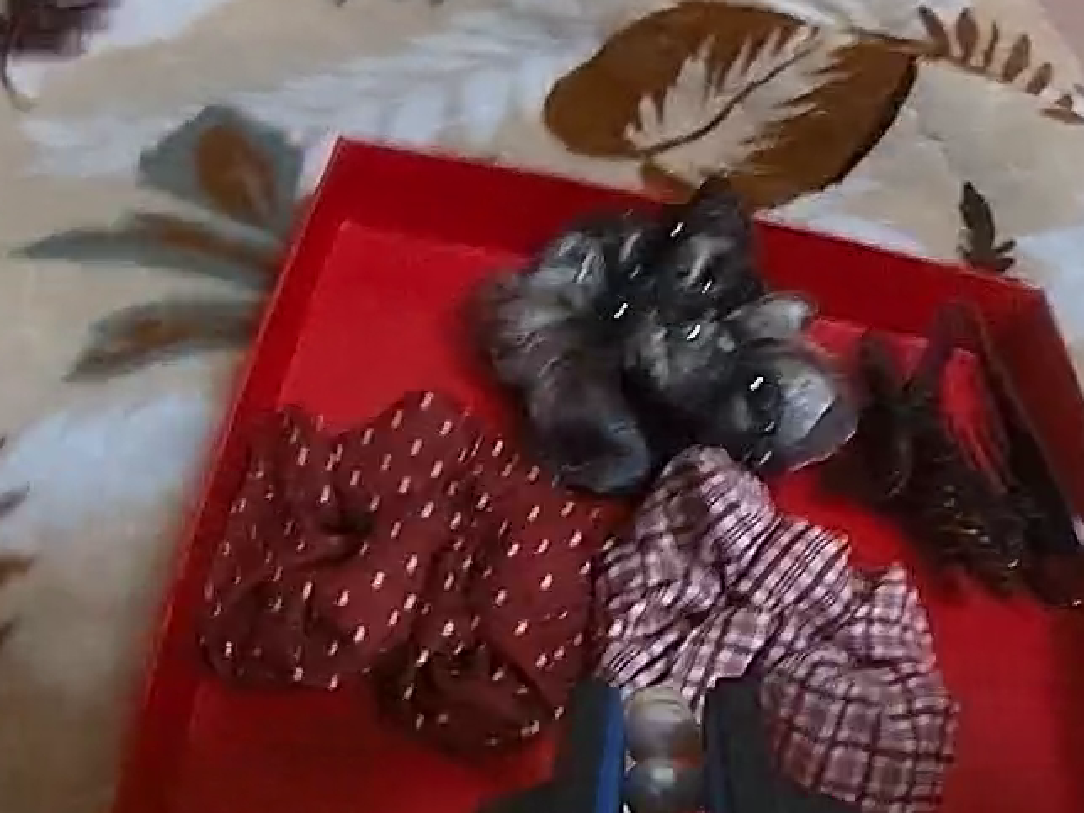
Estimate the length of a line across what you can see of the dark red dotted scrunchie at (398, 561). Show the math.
Actual size ≈ 7.1 cm
Edge pixels: (372, 704), (463, 405)
Size in pixels = √((463 − 372)² + (704 − 405)²) = 313 px
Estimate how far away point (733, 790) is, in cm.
9.7
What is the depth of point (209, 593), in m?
0.204
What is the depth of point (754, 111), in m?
0.402
